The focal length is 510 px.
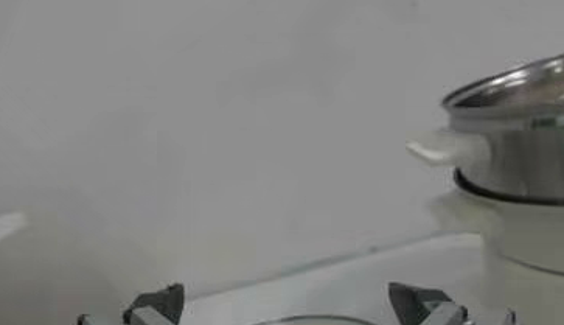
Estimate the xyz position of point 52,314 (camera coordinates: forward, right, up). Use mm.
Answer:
(777, -360, -238)

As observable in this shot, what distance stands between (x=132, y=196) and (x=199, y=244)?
0.12 m

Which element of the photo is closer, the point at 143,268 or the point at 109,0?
the point at 109,0

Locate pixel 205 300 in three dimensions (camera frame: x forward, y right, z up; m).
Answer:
(0.737, -0.112, -0.202)

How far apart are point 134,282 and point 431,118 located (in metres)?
0.50

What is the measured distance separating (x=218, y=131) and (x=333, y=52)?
0.19 meters

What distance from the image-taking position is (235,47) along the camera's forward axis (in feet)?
2.31

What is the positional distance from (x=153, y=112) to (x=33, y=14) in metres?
0.21

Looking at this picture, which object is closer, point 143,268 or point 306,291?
point 306,291

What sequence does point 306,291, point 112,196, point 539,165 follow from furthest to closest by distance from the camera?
point 112,196 → point 306,291 → point 539,165

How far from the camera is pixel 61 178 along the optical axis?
73.7 cm

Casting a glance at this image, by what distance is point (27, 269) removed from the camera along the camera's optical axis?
2.503 ft

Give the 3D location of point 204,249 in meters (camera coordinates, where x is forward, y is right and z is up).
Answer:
(0.757, -0.117, -0.130)

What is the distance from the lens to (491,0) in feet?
2.27

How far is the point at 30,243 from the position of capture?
0.76 m

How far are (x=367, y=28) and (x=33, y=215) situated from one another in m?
0.56

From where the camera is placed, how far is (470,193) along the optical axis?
0.43m

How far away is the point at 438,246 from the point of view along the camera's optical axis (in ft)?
2.34

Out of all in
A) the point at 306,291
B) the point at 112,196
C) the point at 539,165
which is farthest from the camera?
the point at 112,196

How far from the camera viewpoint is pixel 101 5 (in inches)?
27.25

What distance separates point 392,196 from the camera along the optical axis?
0.74m

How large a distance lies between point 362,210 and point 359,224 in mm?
22

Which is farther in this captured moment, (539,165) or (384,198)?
(384,198)
